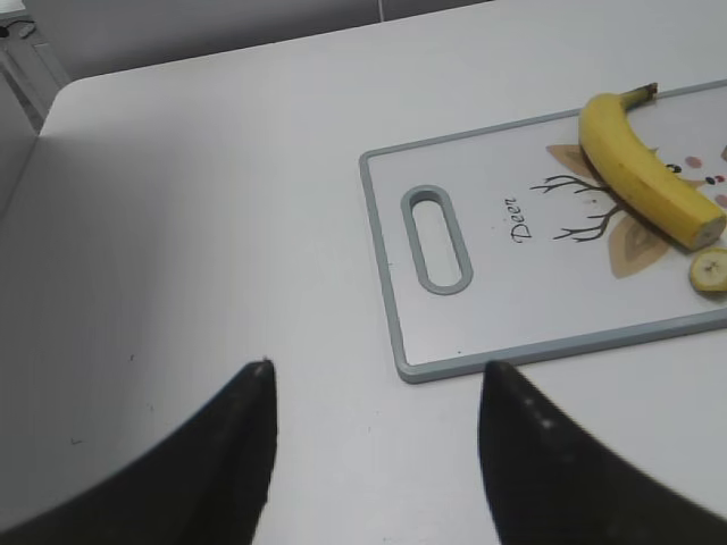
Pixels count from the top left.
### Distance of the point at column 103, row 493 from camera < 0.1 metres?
yes

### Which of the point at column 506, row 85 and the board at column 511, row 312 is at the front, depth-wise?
That would be the board at column 511, row 312.

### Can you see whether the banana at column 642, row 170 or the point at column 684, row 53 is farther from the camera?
The point at column 684, row 53 sits farther back.

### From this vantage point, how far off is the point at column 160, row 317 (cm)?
It's about 42.4 centimetres away.

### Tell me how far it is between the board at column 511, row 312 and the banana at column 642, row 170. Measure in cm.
13.1 centimetres or so.

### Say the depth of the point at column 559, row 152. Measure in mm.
Estimated at 462 millimetres.

